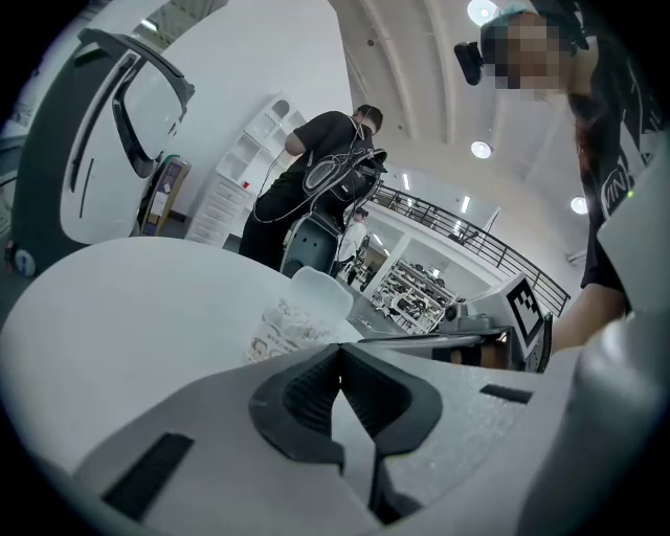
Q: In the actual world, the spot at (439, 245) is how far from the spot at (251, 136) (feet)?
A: 16.5ft
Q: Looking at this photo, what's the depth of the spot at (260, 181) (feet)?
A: 6.1ft
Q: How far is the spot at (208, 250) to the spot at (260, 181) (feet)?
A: 6.9ft
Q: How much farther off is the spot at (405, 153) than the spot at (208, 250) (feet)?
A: 16.1ft
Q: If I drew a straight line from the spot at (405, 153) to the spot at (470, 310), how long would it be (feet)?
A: 23.7ft
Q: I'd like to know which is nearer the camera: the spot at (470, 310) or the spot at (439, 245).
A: the spot at (470, 310)
